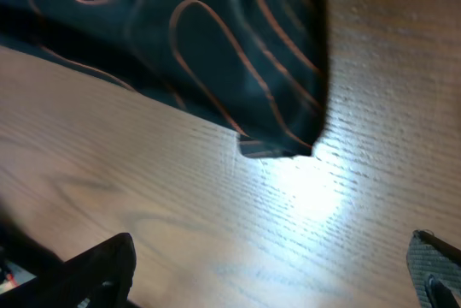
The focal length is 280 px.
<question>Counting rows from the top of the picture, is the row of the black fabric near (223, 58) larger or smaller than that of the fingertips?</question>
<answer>Smaller.</answer>
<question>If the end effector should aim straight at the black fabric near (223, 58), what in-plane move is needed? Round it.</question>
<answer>2 cm left, then 6 cm up.</answer>
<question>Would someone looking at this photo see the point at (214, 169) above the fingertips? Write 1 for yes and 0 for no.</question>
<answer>1.</answer>
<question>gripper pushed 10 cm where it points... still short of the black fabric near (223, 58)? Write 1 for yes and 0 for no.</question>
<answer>0</answer>
